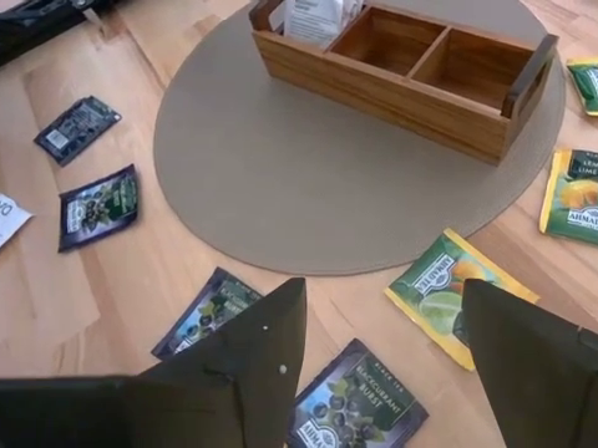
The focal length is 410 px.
If a laser pointer held at the green-yellow packet at column 425, row 291 put its dot on the dark packet at column 101, row 204, in which direction across the image was it shining, right or left? Return JSON. -> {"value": "left"}
To line the green-yellow packet at column 425, row 291 up horizontally with the dark packet at column 101, row 204 in the image, which way should it not slide, right or left? Return JSON. -> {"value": "right"}
Splitting the image down the middle, would the left piece hold less or more of the wooden tray at column 431, row 74 than the right piece? Return JSON. -> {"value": "less"}
If the picture were mirrored top-to-bottom, would the dark packet at column 101, row 204 then sit nearer the bottom edge than the green-yellow packet at column 425, row 291? Return JSON. -> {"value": "yes"}
